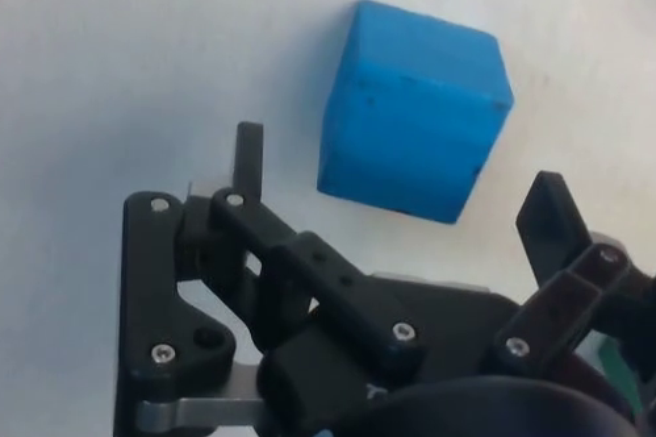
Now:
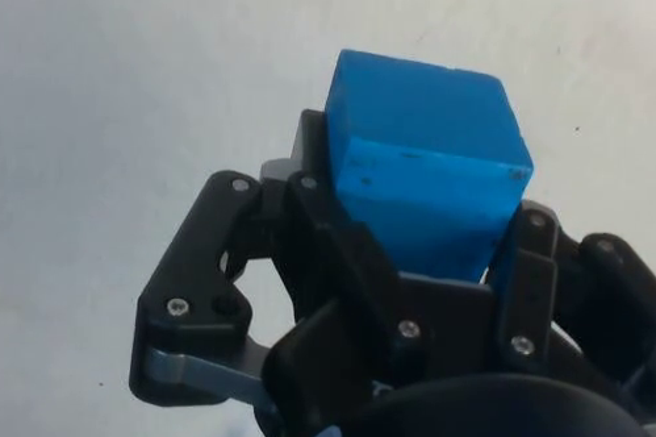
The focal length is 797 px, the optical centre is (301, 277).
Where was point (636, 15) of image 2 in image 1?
out of view
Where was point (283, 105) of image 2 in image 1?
[466, 265]
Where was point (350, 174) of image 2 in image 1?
moved
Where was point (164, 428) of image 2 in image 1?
out of view
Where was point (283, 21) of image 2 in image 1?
[494, 157]
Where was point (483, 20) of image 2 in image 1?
out of view
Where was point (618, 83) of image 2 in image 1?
out of view
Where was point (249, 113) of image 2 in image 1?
[415, 270]
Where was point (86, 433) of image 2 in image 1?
out of view
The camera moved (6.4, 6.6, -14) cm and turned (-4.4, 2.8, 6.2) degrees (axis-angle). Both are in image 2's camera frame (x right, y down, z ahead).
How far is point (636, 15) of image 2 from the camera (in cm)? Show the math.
Same point in image 1: out of view, so can't triangulate
Estimated depth ≈ 46.0 cm
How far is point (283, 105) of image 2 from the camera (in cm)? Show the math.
Same point in image 1: (466, 265)
Lens distortion: small
With the camera's turn undone = (466, 265) rotated by (4.4, -2.8, -6.2) degrees = (421, 188)
Shift in x = 421 − 283 = 138 px
Pixels from centre = 421 − 301 = 120 px
Depth = (focal length × move right − pixels from centre × move ahead) ÷ shift = (797 × 6.4 − 120 × (-14)) ÷ 138 = (5100.8 − (-1680)) ÷ 138 = 6780.8 ÷ 138 = 49.1 cm
